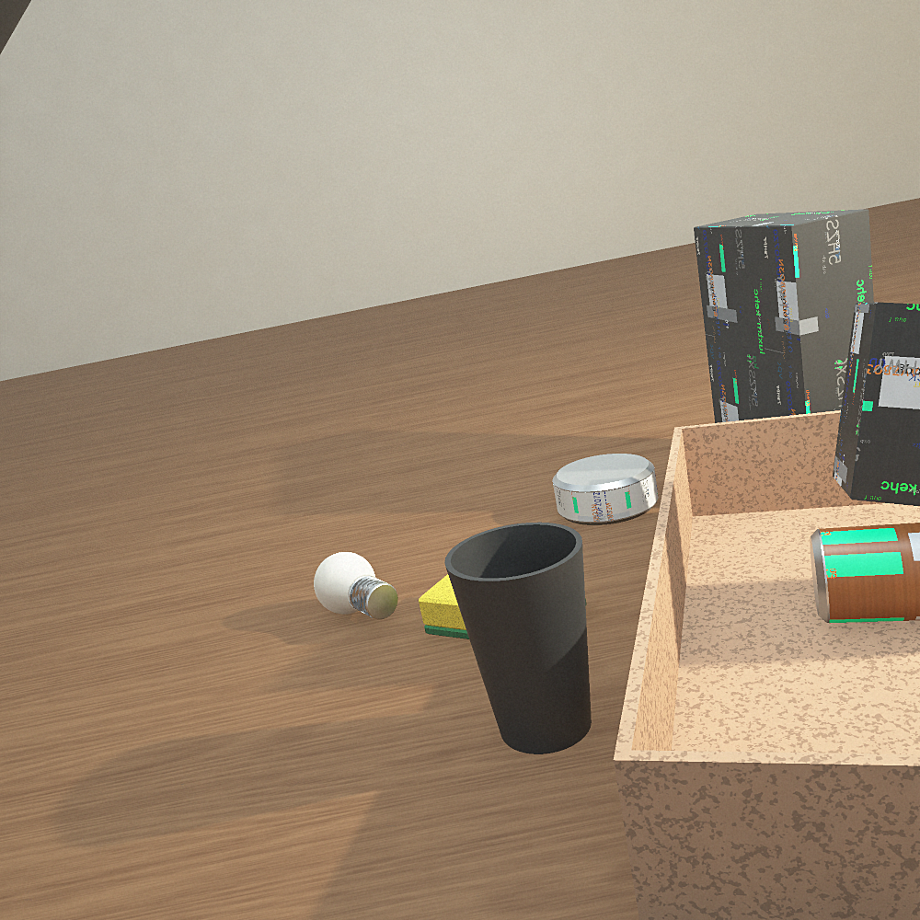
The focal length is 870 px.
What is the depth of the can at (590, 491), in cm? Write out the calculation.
True span ≈ 8.1 cm
Edges: (555, 496), (655, 482)
Span in pixels = √((655 - 555)² + (496 - 482)²) = 101 px
Depth = focal length · true span / span in pixels = 870 · 8.1 / 101 = 69.8 cm
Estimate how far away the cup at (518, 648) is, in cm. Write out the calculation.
True span ≈ 11.5 cm
Edges: (512, 524), (523, 752)
Span in pixels = √((523 - 512)² + (752 - 524)²) = 228 px
Depth = focal length · true span / span in pixels = 870 · 11.5 / 228 = 43.9 cm
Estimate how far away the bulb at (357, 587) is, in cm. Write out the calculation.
True span ≈ 4.1 cm
Edges: (334, 611), (373, 572)
Span in pixels = √((373 - 334)² + (611 - 572)²) = 55 px
Depth = focal length · true span / span in pixels = 870 · 4.1 / 55 = 64.9 cm
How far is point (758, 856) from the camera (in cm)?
30.0
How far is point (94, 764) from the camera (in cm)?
50.5
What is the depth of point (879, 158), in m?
2.77
